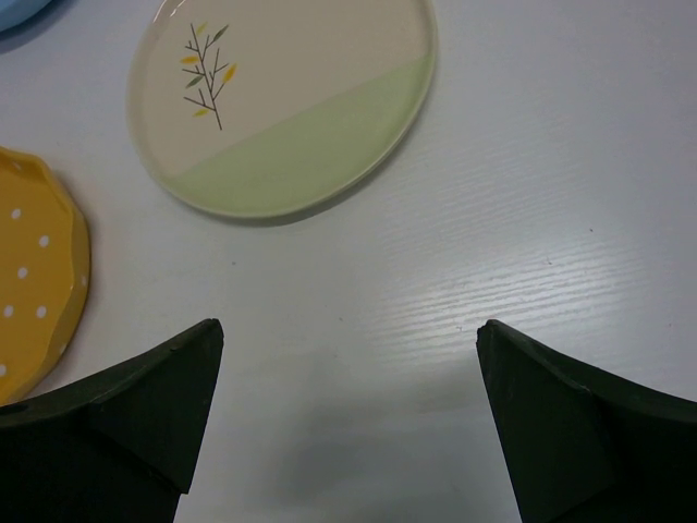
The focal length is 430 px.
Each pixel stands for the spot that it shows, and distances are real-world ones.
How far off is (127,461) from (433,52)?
246mm

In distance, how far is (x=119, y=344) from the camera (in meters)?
0.267

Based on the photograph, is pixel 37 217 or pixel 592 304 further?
pixel 37 217

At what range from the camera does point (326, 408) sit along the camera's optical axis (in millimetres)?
230

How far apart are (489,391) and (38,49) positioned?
418 millimetres

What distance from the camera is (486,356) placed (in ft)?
0.461

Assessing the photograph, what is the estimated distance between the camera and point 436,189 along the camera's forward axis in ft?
0.787

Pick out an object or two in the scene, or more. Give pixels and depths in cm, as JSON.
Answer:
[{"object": "orange dotted plate", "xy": [34, 274], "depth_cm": 28.5}]

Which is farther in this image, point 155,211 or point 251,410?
point 155,211

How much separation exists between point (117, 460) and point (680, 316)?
231mm

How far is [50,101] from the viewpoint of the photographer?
1.065 ft

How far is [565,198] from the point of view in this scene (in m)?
0.222

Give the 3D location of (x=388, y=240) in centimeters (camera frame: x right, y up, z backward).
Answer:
(1.8, 1.5, -24.0)

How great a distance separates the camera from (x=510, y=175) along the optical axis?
0.760 feet

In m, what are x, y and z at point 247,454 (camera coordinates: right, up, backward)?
(-0.060, -0.104, -0.235)

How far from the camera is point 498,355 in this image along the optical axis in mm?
129

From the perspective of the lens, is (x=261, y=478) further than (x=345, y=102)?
No

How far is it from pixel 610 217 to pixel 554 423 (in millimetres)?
160
